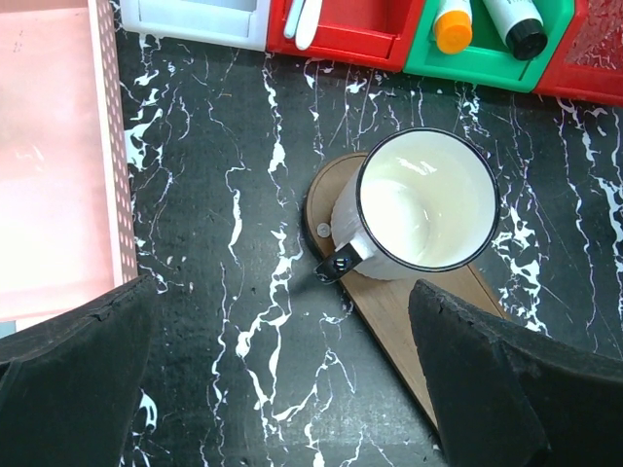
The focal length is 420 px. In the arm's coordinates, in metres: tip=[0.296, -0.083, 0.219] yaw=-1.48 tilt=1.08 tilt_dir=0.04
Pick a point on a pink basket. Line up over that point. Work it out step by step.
Pink basket: at (9, 228)
Spot straight below the gripper: (262, 307)
Offset right in the image ≈ -0.206 m
Offset up in the image ≈ 0.062 m
Image right, in the arm's axes = (cos(yaw), sin(yaw)) = (cos(-1.48), sin(-1.48)) = (0.091, -0.996)
Image up, in the arm's axes = (-sin(yaw), cos(yaw)) = (0.996, 0.091)
Move = offset right × image right + offset up × image up = -0.206 × (0.091, -0.996) + 0.062 × (0.996, 0.091) = (0.043, 0.211) m
Target = tip + move = (0.296, -0.083) + (0.043, 0.211) = (0.339, 0.128) m
Distance to move = √(0.043² + 0.211²) = 0.215 m
Already lined up (within 0.02 m)? 0.215 ≥ 0.02, so no
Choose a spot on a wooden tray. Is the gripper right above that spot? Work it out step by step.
Wooden tray: at (378, 296)
Spot straight below the gripper: (262, 307)
Offset right in the image ≈ 0.089 m
Offset up in the image ≈ 0.008 m
Image right, in the arm's axes = (cos(yaw), sin(yaw)) = (cos(-1.48), sin(-1.48)) = (0.091, -0.996)
Image up, in the arm's axes = (-sin(yaw), cos(yaw)) = (0.996, 0.091)
Move = offset right × image right + offset up × image up = 0.089 × (0.091, -0.996) + 0.008 × (0.996, 0.091) = (0.016, -0.088) m
Target = tip + move = (0.296, -0.083) + (0.016, -0.088) = (0.312, -0.171) m
Distance to move = √(0.016² + (-0.088)²) = 0.089 m
Lined up (within 0.02 m)? 0.089 ≥ 0.02, so no
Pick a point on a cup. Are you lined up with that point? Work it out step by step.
Cup: at (416, 213)
Spot straight below the gripper: (262, 307)
Offset right in the image ≈ 0.091 m
Offset up in the image ≈ 0.054 m
Image right, in the arm's axes = (cos(yaw), sin(yaw)) = (cos(-1.48), sin(-1.48)) = (0.091, -0.996)
Image up, in the arm's axes = (-sin(yaw), cos(yaw)) = (0.996, 0.091)
Move = offset right × image right + offset up × image up = 0.091 × (0.091, -0.996) + 0.054 × (0.996, 0.091) = (0.062, -0.086) m
Target = tip + move = (0.296, -0.083) + (0.062, -0.086) = (0.358, -0.169) m
Distance to move = √(0.062² + (-0.086)²) = 0.106 m
Lined up (within 0.02 m)? 0.106 ≥ 0.02, so no
